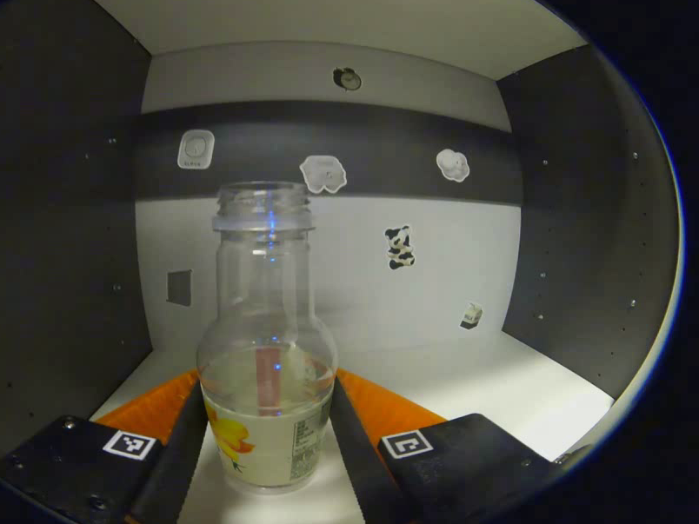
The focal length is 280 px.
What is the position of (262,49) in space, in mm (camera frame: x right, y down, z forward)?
(-77, -286, 225)

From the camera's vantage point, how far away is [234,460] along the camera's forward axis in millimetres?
94

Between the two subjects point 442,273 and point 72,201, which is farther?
point 442,273

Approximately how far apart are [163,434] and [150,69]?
398 mm

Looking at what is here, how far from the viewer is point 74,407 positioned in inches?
3.89

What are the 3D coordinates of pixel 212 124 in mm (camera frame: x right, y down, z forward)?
(-131, -164, 228)

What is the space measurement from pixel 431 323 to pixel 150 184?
0.37m

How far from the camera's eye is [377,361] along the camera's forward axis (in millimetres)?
315

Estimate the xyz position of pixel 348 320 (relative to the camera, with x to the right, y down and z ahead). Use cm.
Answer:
(0.1, 7.3, 30.6)

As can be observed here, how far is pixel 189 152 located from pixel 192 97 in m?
0.08

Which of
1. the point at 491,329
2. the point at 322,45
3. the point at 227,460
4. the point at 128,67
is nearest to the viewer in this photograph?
the point at 227,460

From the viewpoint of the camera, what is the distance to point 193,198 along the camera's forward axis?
239mm

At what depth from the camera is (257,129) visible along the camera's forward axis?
24.2cm

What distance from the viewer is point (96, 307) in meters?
0.16

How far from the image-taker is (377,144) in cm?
27.5

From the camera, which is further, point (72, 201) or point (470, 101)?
point (470, 101)

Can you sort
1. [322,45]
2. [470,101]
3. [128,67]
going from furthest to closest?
[470,101] > [322,45] > [128,67]

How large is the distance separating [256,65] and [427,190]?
252 millimetres

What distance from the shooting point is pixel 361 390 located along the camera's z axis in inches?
4.75

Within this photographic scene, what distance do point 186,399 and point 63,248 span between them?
151mm

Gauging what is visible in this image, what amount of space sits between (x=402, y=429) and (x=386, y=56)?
0.40 m

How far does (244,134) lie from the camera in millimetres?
239

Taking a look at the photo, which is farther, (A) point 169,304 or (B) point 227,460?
(A) point 169,304
